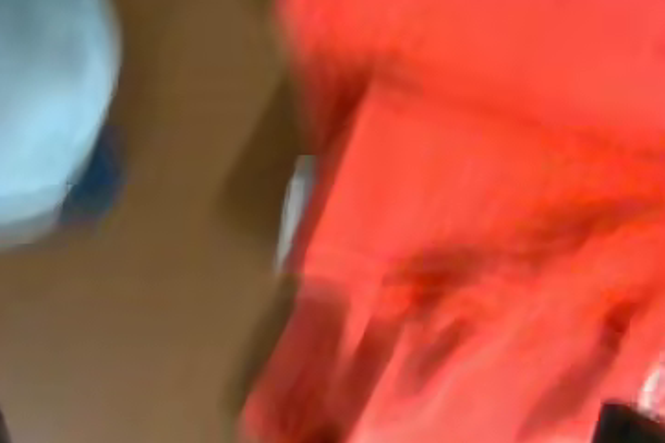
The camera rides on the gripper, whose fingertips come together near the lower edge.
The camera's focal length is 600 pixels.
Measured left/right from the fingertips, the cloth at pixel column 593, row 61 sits 12.4 centimetres right.
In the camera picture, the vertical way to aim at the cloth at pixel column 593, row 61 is up.
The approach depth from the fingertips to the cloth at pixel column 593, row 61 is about 19.2 centimetres.
